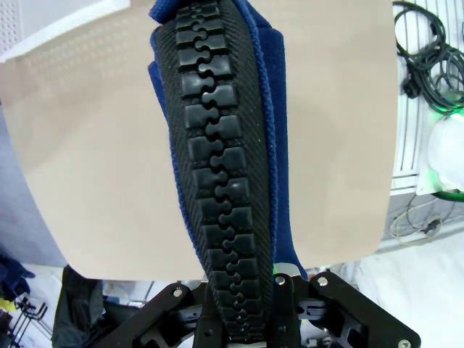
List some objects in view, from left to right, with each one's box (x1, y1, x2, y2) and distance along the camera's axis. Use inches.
black bag: [51, 265, 115, 348], 44.2 in
black coiled cable: [393, 1, 464, 115], 14.8 in
white round object: [428, 115, 464, 191], 15.7 in

